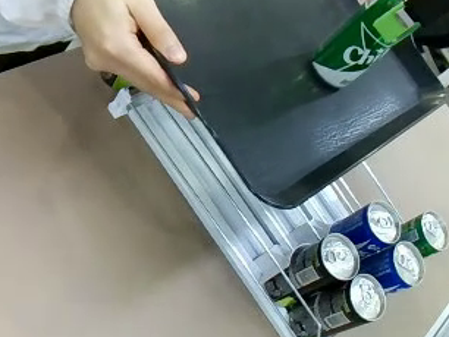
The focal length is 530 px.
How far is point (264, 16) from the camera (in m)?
0.540
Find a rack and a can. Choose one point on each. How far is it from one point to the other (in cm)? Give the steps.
Rack: pixel (256, 233), depth ≈ 65.1 cm
Can: pixel (325, 263), depth ≈ 53.1 cm
Offset in the image plane ≈ 6.6 cm
Depth offset = 65.1 − 53.1 = 12.0 cm
Distance = √(offset in the image plane² + depth offset²) = √(6.6² + 12.0²) = 13.7 cm
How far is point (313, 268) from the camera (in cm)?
54.6
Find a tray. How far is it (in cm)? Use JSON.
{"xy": [253, 5], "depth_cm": 54.0}
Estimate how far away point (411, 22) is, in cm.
41.1
